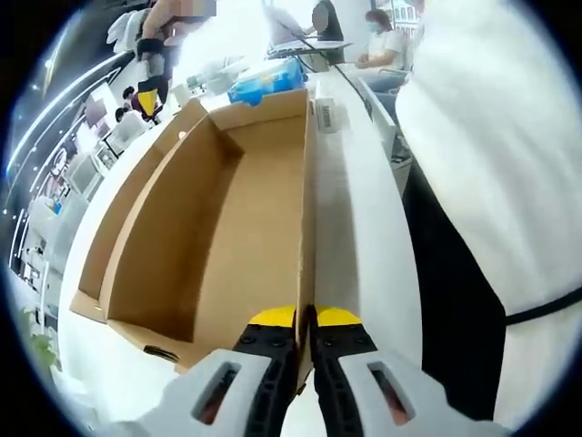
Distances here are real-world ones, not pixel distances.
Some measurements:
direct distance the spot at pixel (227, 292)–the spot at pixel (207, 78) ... 235.6 cm
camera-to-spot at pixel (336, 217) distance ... 20.3 cm
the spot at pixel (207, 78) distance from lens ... 152.2 cm
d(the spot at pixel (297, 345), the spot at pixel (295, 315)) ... 1.6 cm
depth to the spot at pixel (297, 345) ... 7.4 cm
